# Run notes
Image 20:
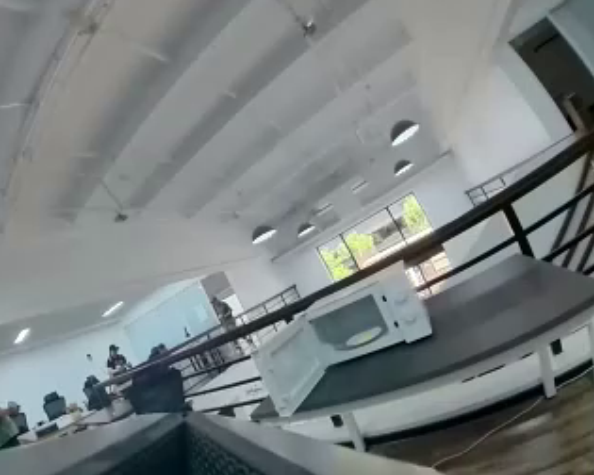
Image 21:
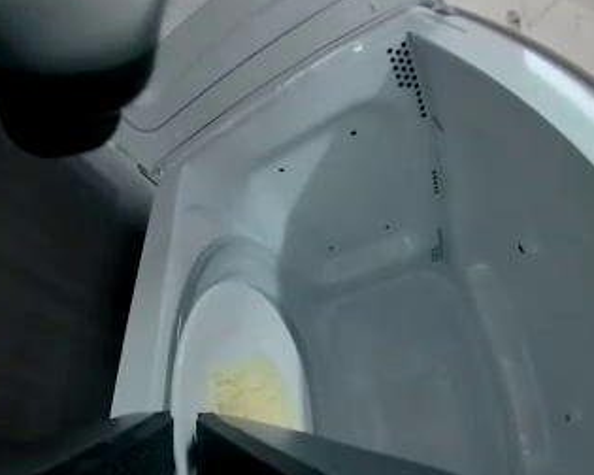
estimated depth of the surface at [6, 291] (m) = 0.09
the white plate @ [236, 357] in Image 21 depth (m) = 0.15
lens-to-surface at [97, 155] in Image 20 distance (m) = 2.66
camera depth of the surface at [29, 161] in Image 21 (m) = 0.13
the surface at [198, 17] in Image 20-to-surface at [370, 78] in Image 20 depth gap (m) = 2.06
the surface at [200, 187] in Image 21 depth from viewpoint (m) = 0.22
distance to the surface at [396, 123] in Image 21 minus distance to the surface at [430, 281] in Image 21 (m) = -0.13
